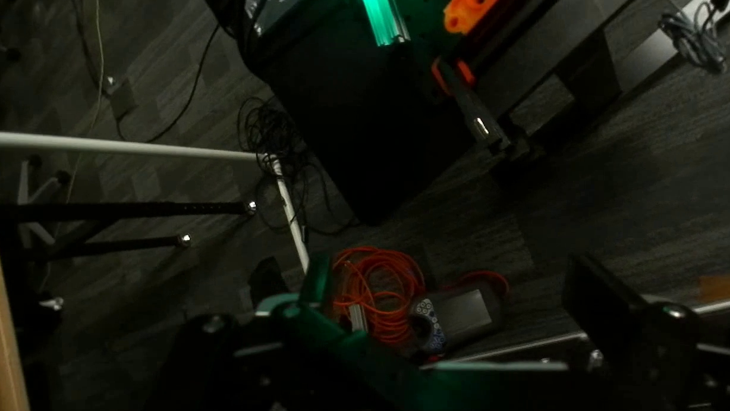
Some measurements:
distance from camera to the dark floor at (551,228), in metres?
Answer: Roughly 1.120 metres from the viewpoint.
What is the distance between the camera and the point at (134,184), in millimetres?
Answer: It's 2186 millimetres away.
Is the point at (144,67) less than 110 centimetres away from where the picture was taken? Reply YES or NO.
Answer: NO.
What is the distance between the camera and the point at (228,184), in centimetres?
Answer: Roughly 180.5 centimetres from the viewpoint.
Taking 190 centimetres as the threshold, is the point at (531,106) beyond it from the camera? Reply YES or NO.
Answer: NO.
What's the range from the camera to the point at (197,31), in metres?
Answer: It's about 1.838 metres away.
